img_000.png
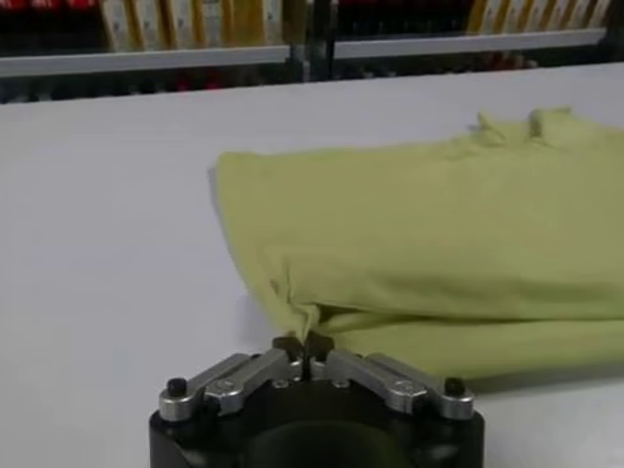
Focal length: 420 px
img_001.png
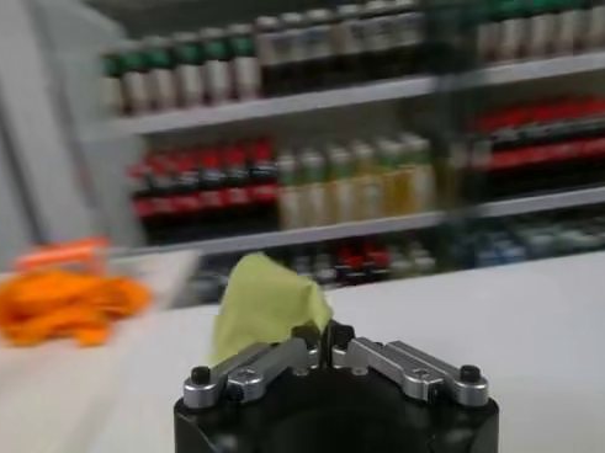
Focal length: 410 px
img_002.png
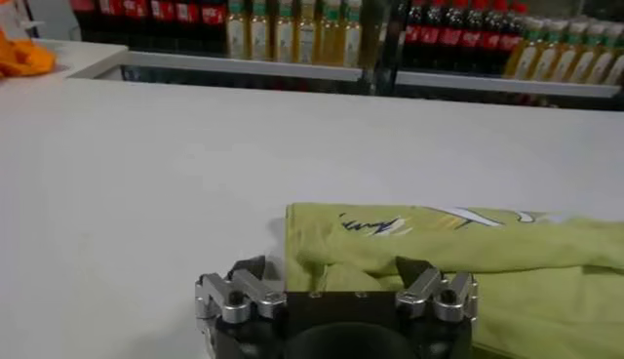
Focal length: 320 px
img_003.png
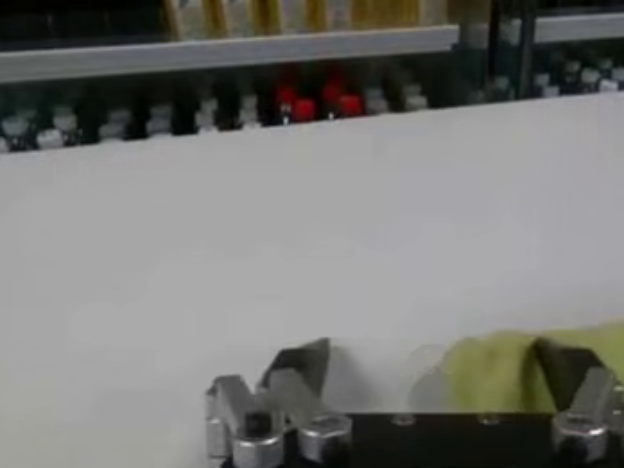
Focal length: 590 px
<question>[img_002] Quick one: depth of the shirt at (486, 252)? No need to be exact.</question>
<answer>10 in</answer>
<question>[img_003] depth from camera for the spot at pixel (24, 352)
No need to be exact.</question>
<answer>10 in</answer>
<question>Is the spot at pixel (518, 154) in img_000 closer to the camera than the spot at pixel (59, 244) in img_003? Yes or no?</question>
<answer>no</answer>
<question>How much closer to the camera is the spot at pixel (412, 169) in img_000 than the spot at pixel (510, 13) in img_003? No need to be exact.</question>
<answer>16 in</answer>
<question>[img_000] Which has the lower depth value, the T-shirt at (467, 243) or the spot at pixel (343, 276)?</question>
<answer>the spot at pixel (343, 276)</answer>
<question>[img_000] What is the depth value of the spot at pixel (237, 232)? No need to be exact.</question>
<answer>13 in</answer>
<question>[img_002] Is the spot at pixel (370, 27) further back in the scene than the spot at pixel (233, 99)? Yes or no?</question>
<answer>yes</answer>
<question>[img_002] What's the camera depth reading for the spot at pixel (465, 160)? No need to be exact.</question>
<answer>16 in</answer>
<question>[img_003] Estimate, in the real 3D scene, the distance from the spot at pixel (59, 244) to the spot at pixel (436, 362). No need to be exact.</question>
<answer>8 in</answer>
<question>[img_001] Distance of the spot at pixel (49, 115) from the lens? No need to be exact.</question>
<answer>64 in</answer>
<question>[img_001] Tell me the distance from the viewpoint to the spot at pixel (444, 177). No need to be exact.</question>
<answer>43 in</answer>
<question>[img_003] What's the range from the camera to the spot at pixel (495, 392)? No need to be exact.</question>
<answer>9 in</answer>
